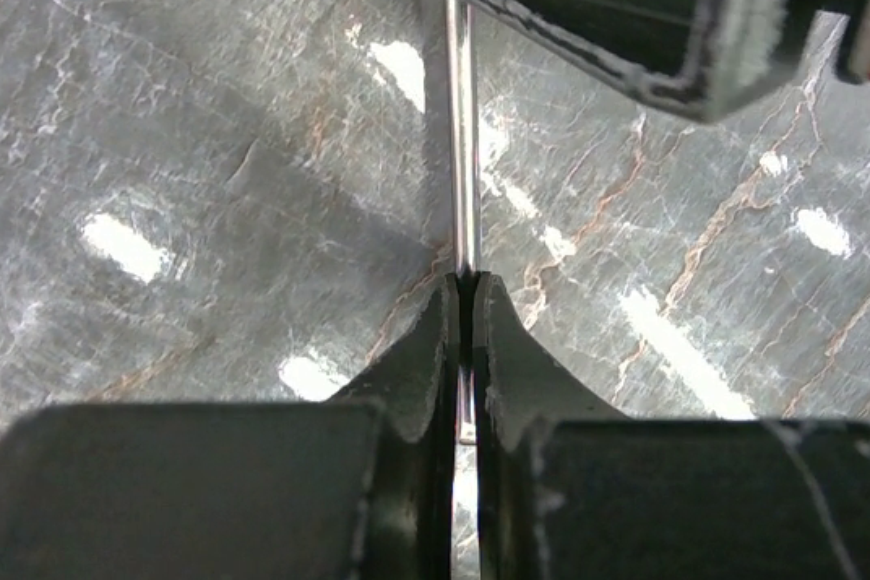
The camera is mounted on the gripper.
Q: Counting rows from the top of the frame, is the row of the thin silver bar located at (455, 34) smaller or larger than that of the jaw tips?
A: smaller
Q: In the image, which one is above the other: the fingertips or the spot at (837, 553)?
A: the fingertips
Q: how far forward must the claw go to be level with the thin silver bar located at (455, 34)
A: 3.7 cm
